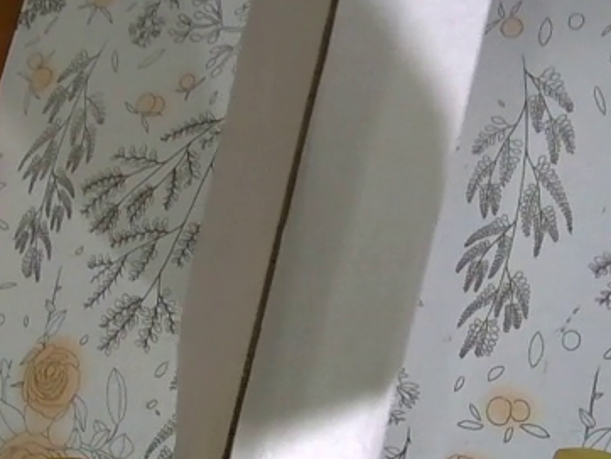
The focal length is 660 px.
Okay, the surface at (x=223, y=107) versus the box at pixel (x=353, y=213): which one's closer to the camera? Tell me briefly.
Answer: I'd say the box at pixel (x=353, y=213).
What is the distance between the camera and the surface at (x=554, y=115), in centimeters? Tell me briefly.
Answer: It's 23.3 cm away.
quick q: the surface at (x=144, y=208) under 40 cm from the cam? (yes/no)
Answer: yes
